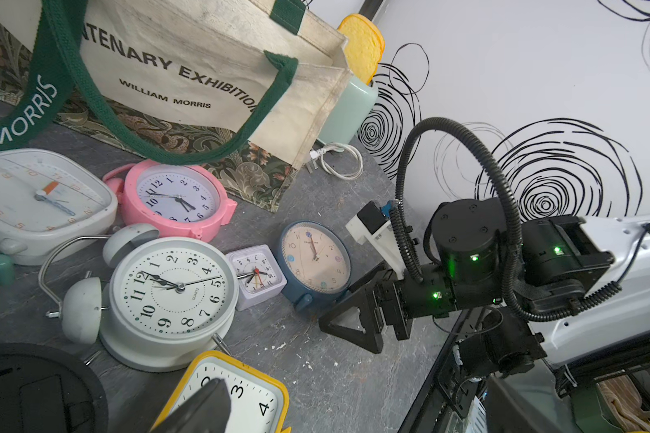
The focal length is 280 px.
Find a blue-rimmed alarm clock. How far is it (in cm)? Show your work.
Pixel: (312, 253)
Edges: (305, 220), (320, 301)
Apparent size = √((320 - 305)² + (301 - 220)²) = 82 px
Actual size ≈ 12.3 cm
Distance from the camera = focal length · actual size / apparent size = 280 · 12.3 / 82 = 42.0 cm
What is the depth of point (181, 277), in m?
0.271
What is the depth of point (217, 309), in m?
0.274
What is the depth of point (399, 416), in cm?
37.9
